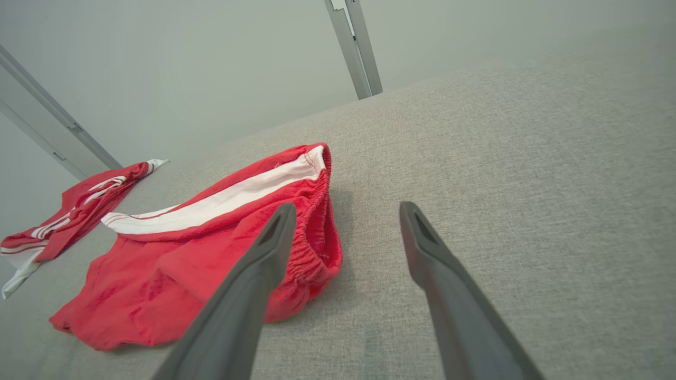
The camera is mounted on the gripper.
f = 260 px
**Tell me which of the spot at pixel (423,191) and the spot at pixel (339,309) is more distant from the lens.
(1) the spot at pixel (423,191) (2) the spot at pixel (339,309)**
1

**Find the depth of the spot at pixel (413,25).
(1) 32.7 centimetres (2) 61.2 centimetres**
2

**What depth does the camera see the spot at pixel (510,181) at?
(1) 52.9 centimetres (2) 18.5 centimetres (3) 31.3 centimetres**
2

